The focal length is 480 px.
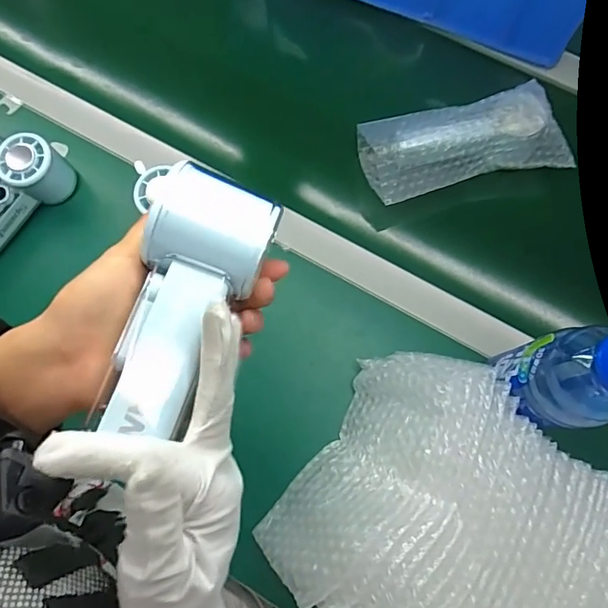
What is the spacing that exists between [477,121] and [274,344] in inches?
12.22

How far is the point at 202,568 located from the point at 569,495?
268 mm

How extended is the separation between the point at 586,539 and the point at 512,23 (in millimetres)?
527

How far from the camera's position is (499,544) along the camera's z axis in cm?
34.0

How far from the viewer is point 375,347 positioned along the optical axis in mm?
481

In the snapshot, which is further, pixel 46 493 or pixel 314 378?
pixel 314 378

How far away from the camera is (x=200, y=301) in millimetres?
235

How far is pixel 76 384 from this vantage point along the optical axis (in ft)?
0.736

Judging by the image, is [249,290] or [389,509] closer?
[249,290]

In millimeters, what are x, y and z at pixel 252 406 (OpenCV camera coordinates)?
(-53, 107, 498)

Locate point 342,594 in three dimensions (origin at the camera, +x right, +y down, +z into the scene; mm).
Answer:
(28, 208, 344)

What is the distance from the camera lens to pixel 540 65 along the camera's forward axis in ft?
1.875

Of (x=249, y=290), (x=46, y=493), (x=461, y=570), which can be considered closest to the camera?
(x=46, y=493)

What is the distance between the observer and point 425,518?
35.4 cm

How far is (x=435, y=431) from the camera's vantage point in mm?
369

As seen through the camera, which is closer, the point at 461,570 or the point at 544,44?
the point at 461,570

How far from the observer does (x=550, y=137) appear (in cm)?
49.3

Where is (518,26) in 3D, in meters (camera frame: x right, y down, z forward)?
(0.242, -0.314, 0.545)

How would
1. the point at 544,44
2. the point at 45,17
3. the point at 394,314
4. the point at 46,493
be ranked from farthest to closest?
the point at 45,17, the point at 544,44, the point at 394,314, the point at 46,493

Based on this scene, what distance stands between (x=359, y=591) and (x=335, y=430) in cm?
14.9

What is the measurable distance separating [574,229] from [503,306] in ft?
0.530

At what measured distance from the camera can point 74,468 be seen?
0.190 metres

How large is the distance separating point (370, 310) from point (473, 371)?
149 mm
